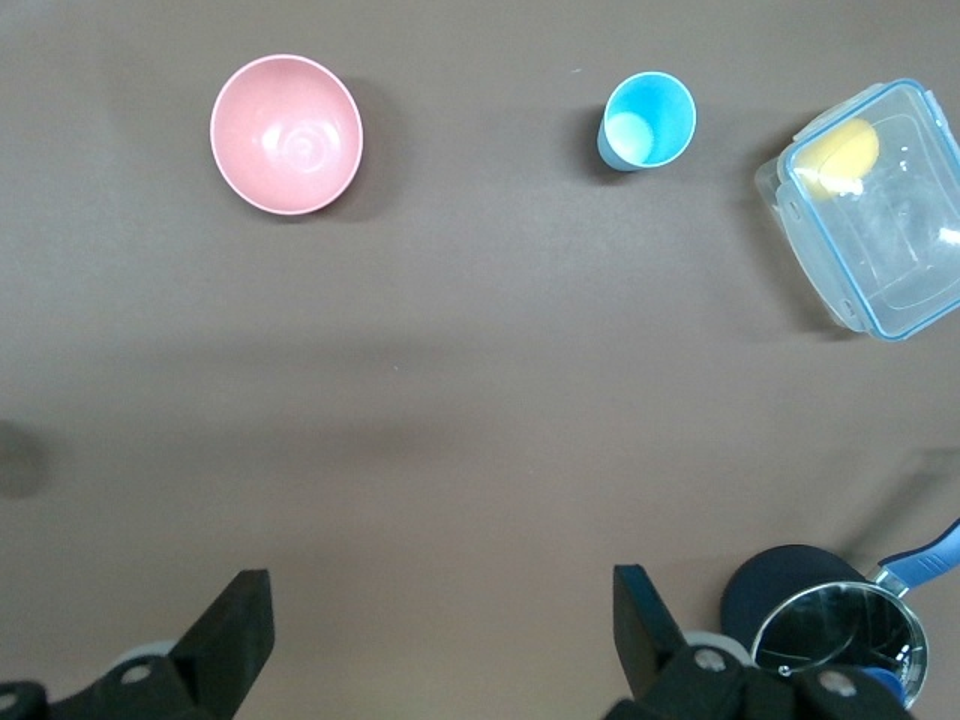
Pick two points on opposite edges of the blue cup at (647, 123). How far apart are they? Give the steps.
Actual size ≈ 8.7 cm
Edges: (647, 72), (647, 168)
Size in the image = 168 - 72 = 96 px
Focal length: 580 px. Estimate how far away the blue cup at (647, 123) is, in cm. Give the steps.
Depth = focal length * actual size / size in the image = 580 * 8.7 / 96 = 52.6 cm
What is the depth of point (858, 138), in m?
0.495
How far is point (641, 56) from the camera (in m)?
0.543
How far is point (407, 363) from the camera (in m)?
0.590
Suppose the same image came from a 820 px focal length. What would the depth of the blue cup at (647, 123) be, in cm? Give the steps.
Depth = focal length * actual size / size in the image = 820 * 8.7 / 96 = 74.3 cm
